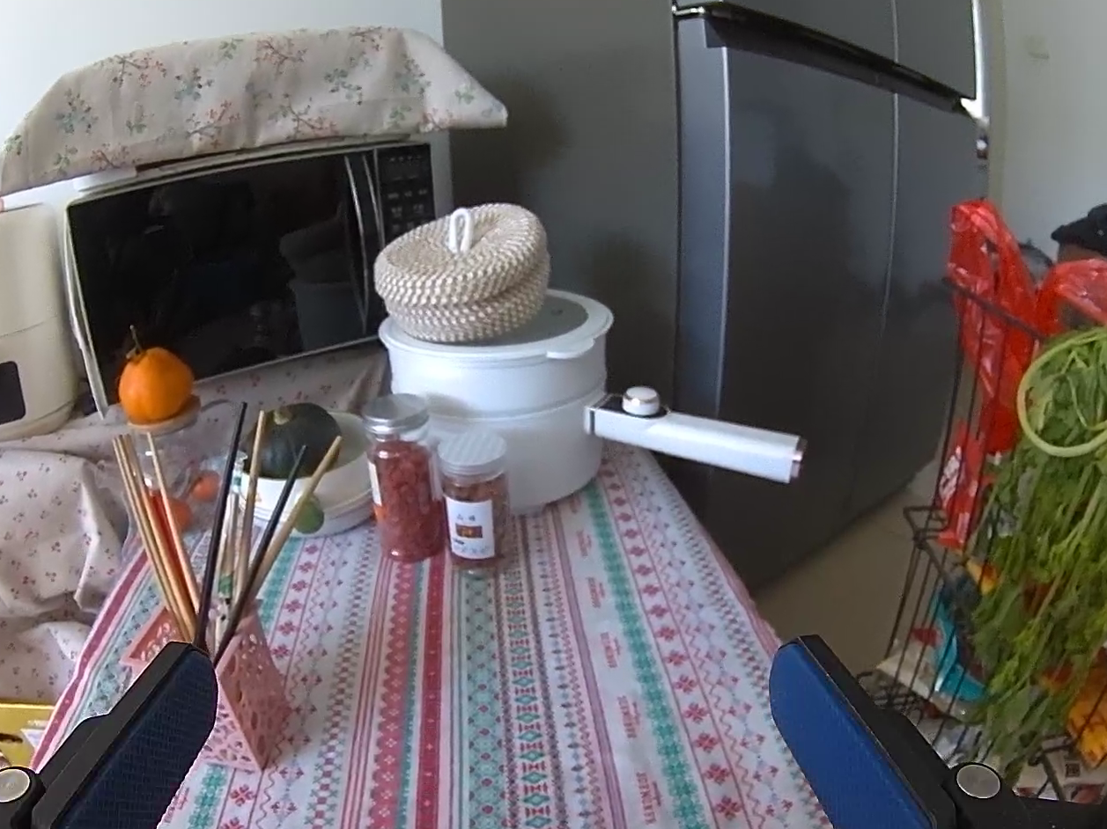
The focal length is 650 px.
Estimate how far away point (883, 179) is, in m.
0.791
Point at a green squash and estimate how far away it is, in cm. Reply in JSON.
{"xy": [296, 427], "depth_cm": 63.3}
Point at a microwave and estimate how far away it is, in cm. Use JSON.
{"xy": [232, 264], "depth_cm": 69.3}
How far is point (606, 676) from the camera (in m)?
0.460
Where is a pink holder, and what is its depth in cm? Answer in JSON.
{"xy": [252, 708], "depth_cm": 38.5}
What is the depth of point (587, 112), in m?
0.753
